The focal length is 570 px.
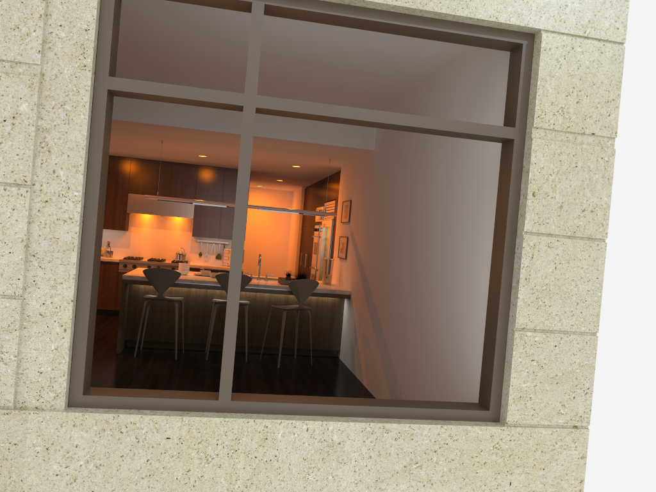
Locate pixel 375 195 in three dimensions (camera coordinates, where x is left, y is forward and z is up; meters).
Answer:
(-0.53, 6.28, 0.56)

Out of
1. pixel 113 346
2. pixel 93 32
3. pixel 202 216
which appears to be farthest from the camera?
pixel 202 216

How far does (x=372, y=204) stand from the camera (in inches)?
251

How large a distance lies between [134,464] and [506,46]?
302cm

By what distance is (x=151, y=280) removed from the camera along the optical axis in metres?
6.44

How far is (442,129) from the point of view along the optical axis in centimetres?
312

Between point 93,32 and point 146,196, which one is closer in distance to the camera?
point 93,32

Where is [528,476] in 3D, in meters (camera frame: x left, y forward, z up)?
(-1.12, 3.18, -1.29)

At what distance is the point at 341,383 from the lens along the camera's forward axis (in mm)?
6107

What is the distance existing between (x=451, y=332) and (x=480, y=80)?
175cm

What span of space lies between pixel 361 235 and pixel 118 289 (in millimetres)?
4482

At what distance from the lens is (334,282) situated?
8.08 metres

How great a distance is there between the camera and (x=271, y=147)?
693 centimetres

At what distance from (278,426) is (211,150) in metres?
5.47

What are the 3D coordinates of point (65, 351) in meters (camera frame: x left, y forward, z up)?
(1.29, 2.79, -0.52)

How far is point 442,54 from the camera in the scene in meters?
4.27

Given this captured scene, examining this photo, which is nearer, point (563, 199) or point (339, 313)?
point (563, 199)

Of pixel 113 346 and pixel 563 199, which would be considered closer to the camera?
pixel 563 199

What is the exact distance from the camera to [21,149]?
2.71 m

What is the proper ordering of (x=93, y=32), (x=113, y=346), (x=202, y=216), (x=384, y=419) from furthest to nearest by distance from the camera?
1. (x=202, y=216)
2. (x=113, y=346)
3. (x=384, y=419)
4. (x=93, y=32)

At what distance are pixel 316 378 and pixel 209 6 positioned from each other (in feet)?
13.8

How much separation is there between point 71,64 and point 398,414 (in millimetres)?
2463

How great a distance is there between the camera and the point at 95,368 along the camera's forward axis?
584 centimetres
